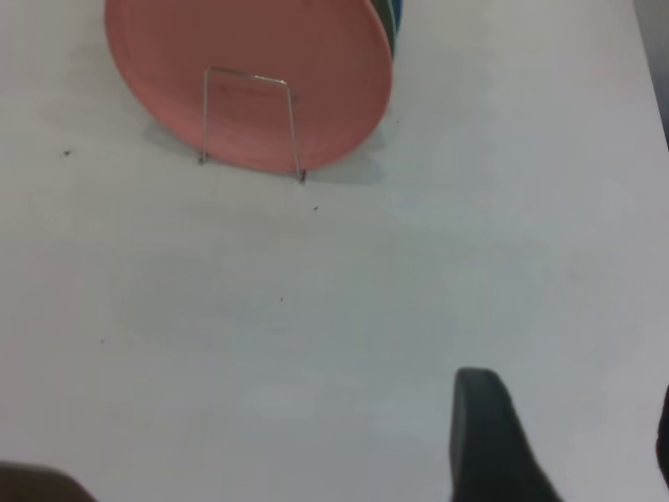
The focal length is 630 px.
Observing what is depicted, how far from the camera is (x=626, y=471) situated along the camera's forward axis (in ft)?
1.42

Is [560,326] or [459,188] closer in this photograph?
[560,326]

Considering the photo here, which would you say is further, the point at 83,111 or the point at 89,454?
the point at 83,111

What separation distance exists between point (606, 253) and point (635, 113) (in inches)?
6.67

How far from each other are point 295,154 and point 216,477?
254mm

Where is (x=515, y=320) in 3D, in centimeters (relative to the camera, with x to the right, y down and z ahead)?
(14.1, 4.9, 48.3)

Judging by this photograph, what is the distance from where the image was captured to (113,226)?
1.616ft

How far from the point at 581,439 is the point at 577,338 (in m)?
0.08

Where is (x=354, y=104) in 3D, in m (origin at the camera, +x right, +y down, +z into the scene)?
(0.020, -0.117, 0.489)

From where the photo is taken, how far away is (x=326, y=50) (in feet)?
1.52

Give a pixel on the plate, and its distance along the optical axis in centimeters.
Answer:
(157, 63), 48.8 centimeters

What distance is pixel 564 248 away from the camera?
0.52 metres

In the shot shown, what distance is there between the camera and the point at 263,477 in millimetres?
409

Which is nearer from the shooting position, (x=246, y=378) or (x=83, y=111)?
(x=246, y=378)

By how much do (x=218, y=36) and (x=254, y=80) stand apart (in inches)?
1.60

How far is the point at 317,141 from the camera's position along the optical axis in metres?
0.52

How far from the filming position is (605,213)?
1.778 ft

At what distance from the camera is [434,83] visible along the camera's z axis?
0.60 meters
